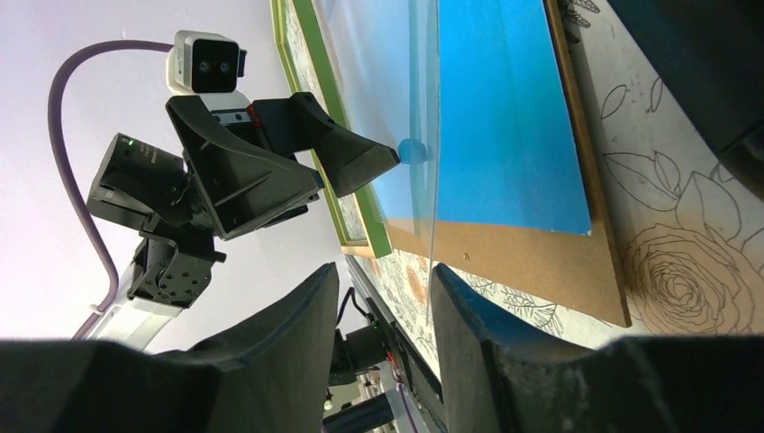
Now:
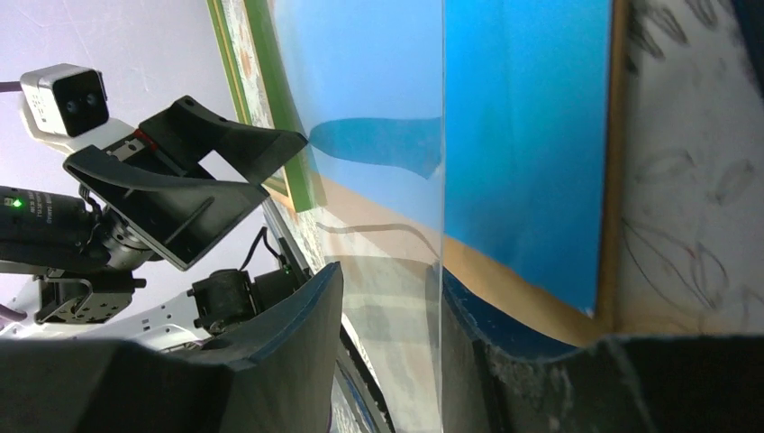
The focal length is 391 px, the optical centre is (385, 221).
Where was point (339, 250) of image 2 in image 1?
[417, 286]
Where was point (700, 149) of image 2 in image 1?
[629, 77]
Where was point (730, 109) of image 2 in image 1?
[635, 42]
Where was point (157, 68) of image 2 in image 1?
hidden
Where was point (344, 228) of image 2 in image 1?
[418, 261]
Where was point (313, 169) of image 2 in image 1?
[384, 215]
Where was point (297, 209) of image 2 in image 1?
[377, 256]
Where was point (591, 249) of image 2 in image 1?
[584, 184]
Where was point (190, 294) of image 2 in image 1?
hidden
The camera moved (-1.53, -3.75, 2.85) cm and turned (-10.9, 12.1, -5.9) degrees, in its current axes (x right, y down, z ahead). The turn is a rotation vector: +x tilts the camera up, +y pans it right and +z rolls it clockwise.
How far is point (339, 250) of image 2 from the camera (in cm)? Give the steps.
Same point in image 1: (417, 286)
Lens distortion: small
Without the rotation = (417, 286) rotated by (10.9, -12.1, 5.9) degrees = (331, 210)
Parallax in y = 210 - 250 = -40 px
Pixels from centre = 210 - 221 = -11 px
Depth = (focal length * move down - pixels from centre * move ahead) / parallax = (391 * (-3.75) - (-11) * 2.85) / (-40) = (-1466.25 - (-31.35)) / (-40) = -1434.9 / (-40) = 35.9 cm
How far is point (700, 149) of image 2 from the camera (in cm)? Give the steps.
Same point in image 1: (629, 77)
Lens distortion: small
Without the rotation = (629, 77) rotated by (10.9, -12.1, 5.9) degrees = (557, 29)
Parallax in x = 557 - 700 = -143 px
Pixels from centre = 557 - 385 = 172 px
Depth = (focal length * move right - pixels from centre * move ahead) / parallax = (391 * (-1.53) - 172 * 2.85) / (-143) = (-598.23 - 490.2) / (-143) = -1088.43 / (-143) = 7.6 cm
